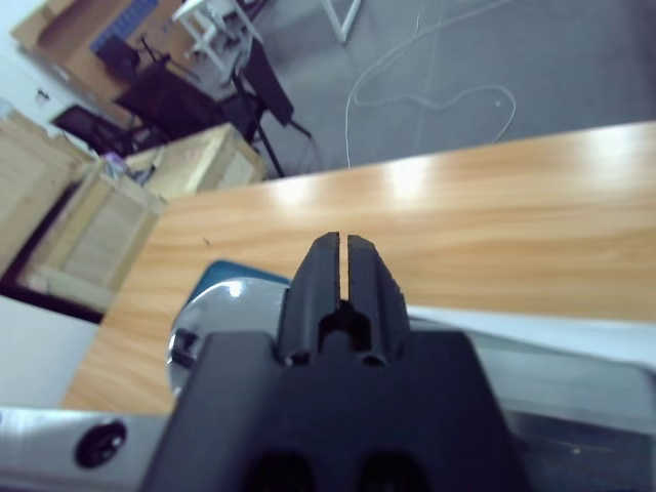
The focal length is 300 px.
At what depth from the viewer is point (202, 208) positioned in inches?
29.72

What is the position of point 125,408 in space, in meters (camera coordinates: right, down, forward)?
(-0.373, 0.263, 0.534)

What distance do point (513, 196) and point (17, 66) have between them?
13.295ft

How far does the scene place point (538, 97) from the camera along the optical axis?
137.3 cm

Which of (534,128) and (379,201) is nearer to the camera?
(379,201)

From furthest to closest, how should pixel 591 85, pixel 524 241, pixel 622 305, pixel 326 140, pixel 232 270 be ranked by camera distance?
1. pixel 326 140
2. pixel 591 85
3. pixel 232 270
4. pixel 524 241
5. pixel 622 305

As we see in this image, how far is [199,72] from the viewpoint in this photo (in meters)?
3.639

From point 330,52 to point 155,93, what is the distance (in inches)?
68.26

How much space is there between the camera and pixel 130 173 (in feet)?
4.742

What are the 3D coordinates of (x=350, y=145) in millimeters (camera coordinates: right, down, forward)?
(83, -700, 1848)

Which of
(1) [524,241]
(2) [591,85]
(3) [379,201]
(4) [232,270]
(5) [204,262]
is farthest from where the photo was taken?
(2) [591,85]

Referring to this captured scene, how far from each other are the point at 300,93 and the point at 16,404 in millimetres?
2504

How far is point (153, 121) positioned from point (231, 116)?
14.70 inches

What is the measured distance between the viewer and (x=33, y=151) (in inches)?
29.26

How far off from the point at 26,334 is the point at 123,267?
0.335m

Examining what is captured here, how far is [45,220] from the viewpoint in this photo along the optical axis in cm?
79.2

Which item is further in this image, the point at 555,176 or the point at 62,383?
the point at 62,383

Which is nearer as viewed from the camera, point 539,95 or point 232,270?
point 232,270

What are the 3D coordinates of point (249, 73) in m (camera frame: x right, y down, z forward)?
(-0.414, -0.893, 1.449)

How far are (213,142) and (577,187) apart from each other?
126.9 centimetres

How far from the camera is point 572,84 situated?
1.320m

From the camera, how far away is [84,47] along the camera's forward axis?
2.871 meters

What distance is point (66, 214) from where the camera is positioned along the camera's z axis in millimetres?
796
